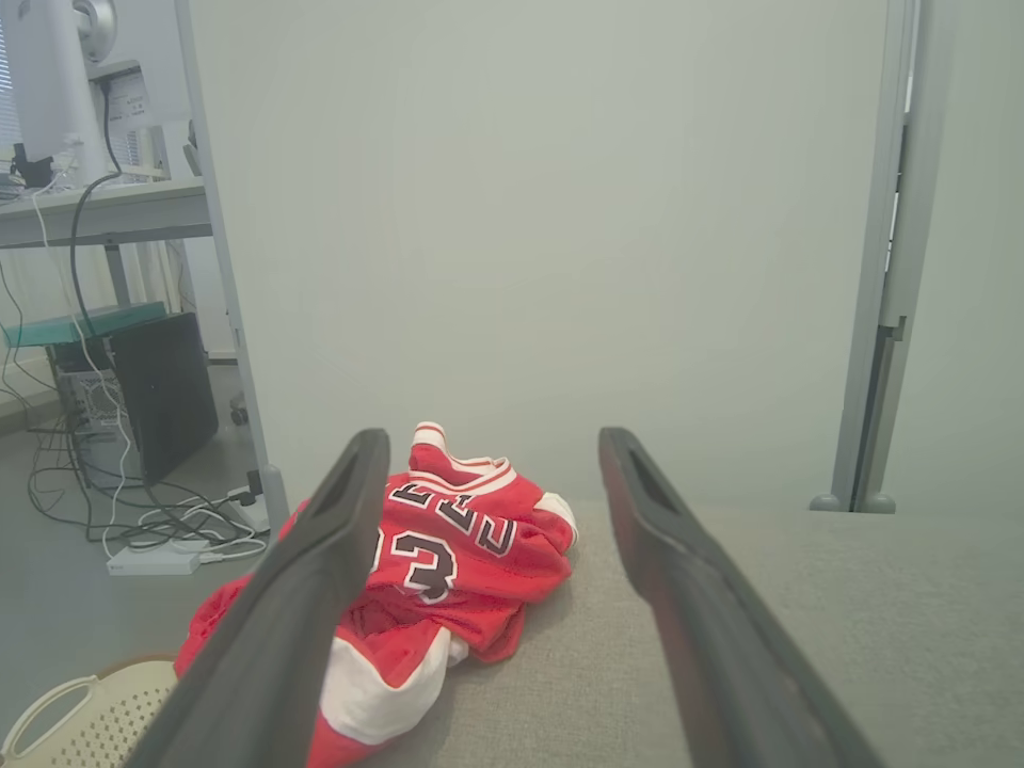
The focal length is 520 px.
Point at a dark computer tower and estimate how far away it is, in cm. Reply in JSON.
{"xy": [148, 358], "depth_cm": 157.2}
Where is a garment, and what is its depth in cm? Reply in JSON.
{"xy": [476, 529], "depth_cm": 32.3}
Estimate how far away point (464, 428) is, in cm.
87.9
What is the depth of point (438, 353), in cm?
84.9
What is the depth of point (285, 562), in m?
0.074
